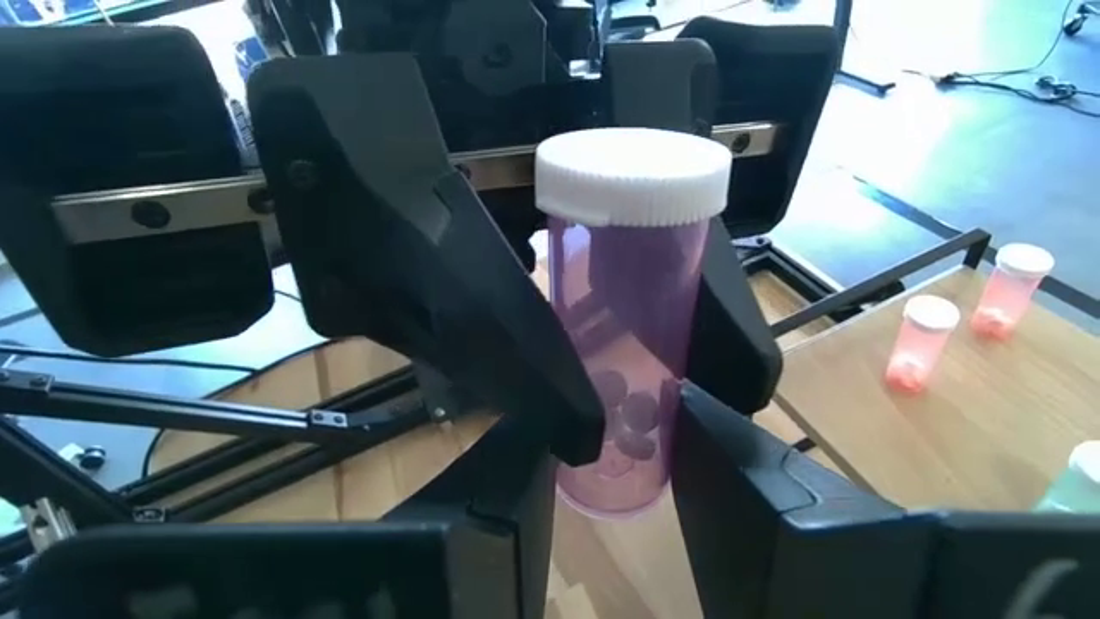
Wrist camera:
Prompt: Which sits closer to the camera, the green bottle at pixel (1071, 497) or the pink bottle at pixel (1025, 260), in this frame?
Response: the green bottle

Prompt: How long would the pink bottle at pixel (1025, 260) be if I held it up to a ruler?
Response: 6.5 cm

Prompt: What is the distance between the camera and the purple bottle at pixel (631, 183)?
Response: 7.1 cm

